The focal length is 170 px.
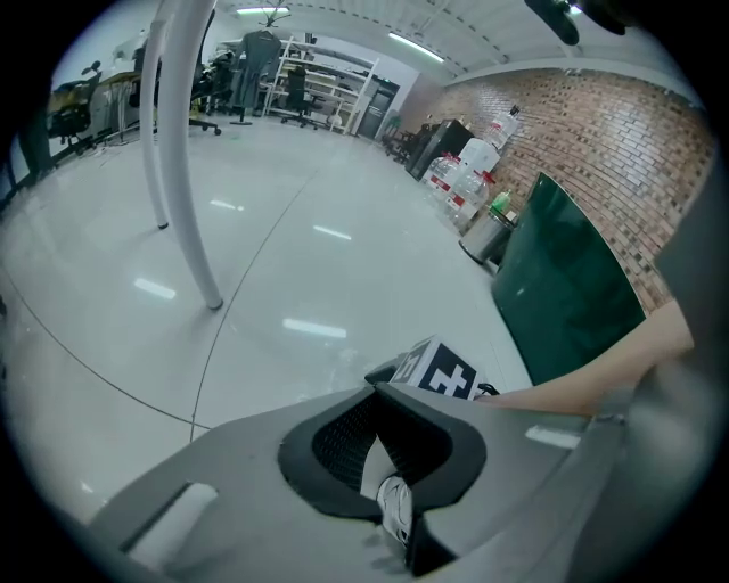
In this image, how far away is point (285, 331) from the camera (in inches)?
11.68

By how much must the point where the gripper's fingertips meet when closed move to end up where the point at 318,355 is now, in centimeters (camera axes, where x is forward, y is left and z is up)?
(18.7, 10.1, -6.1)

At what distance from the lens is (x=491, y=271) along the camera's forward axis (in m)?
1.07

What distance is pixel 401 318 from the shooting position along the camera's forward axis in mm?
439

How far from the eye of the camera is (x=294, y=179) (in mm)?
694

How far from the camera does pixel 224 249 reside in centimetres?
33.2

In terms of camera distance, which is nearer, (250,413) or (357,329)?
(250,413)

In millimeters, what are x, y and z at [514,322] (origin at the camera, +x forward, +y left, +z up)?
(642, -661, -135)

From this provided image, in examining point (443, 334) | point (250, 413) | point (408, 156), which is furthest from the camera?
point (408, 156)

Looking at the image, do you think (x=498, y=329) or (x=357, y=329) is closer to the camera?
(x=357, y=329)

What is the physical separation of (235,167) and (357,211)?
0.64 meters

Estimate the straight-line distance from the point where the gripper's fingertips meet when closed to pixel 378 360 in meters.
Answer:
0.25

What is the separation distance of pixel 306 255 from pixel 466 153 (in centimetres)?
207.9

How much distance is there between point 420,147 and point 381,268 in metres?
2.96

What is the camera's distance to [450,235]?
3.644 ft

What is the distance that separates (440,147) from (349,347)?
2700 millimetres

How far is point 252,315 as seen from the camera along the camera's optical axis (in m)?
0.28

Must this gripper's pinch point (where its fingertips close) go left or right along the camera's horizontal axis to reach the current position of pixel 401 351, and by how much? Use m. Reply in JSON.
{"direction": "right", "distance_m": 0.066}

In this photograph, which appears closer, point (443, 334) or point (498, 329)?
point (443, 334)

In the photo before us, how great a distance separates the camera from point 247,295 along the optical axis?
0.30 metres

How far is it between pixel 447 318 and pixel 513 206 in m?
1.52

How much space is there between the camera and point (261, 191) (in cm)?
53.0

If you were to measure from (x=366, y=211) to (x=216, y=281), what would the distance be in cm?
66.1

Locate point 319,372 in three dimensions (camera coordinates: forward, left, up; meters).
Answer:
(0.279, 0.087, -0.140)

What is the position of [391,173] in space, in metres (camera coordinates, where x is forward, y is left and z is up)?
(1.730, -0.253, 1.373)

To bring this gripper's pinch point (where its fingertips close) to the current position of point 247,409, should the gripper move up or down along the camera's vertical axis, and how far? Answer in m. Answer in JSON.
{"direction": "down", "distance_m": 0.120}

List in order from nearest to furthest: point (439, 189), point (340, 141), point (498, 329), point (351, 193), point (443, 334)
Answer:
1. point (443, 334)
2. point (498, 329)
3. point (351, 193)
4. point (439, 189)
5. point (340, 141)
